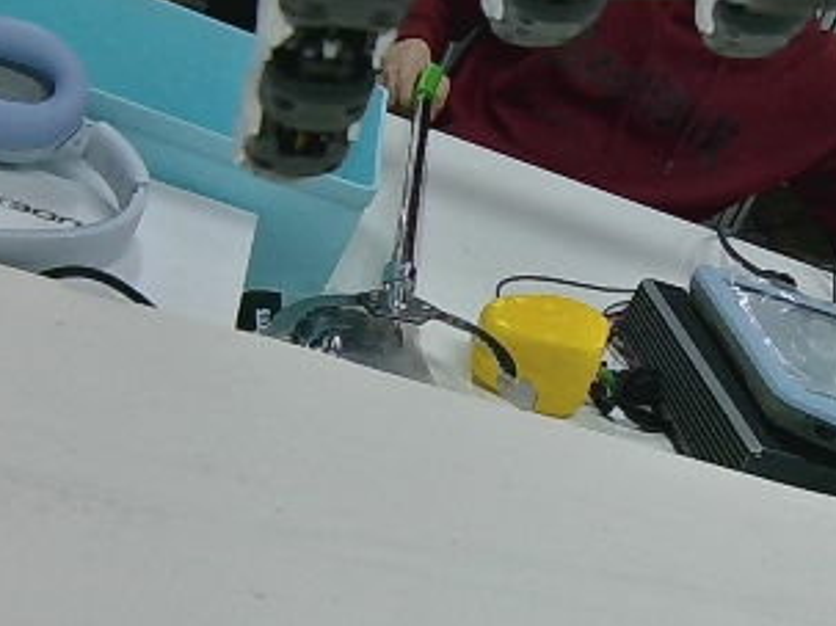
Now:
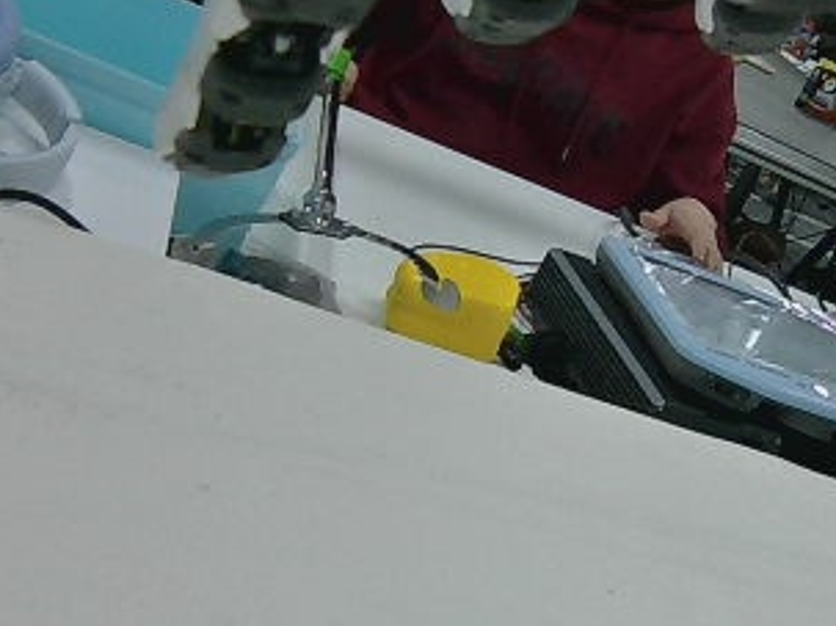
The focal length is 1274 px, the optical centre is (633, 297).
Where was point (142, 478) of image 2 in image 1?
[192, 590]
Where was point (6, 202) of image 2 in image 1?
[68, 281]
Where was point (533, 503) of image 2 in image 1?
[615, 586]
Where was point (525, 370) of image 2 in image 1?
[617, 414]
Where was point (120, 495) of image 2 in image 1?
[168, 612]
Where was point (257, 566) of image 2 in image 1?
out of view
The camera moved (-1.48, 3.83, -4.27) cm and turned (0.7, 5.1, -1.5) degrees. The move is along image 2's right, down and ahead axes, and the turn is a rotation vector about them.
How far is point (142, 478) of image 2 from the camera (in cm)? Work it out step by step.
Same point in image 1: (192, 590)
Lens distortion: small
Without the rotation = (192, 590) rotated by (-0.7, -5.1, 1.5) degrees = (51, 604)
Parallax in y = 604 − 478 = 126 px
Pixels from centre = 604 − 297 = 307 px
Depth = (focal length × move down − pixels from centre × move ahead) / parallax = (1274 × 3.83 − 307 × (-4.27)) / 126 = (4879.42 − (-1310.89)) / 126 = 6190.31 / 126 = 49.1 cm
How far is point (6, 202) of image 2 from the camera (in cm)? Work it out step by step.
Same point in image 1: (68, 281)
Lens distortion: small
Without the rotation = (68, 281) rotated by (-0.7, -5.1, 1.5) degrees = (-73, 279)
Parallax in x = -73 − 6 = -79 px
Pixels from centre = -73 − 633 = -706 px
Depth = (focal length × move right − pixels from centre × move ahead) / parallax = (1274 × (-1.48) − (-706) × (-4.27)) / (-79) = (-1885.52 − 3014.62) / (-79) = -4900.14 / (-79) = 62.0 cm
